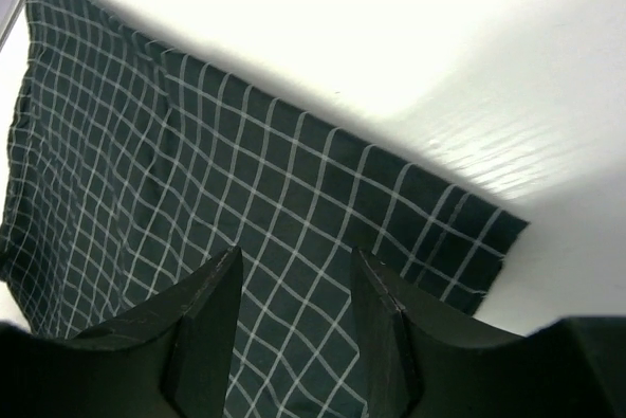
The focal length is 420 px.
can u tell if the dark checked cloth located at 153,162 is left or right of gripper Confirmed: left.
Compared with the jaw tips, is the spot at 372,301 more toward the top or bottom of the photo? The spot at 372,301 is nearer the bottom of the photo than the jaw tips.
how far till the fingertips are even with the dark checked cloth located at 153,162 10.5 cm ahead.
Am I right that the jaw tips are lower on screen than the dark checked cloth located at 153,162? Yes.
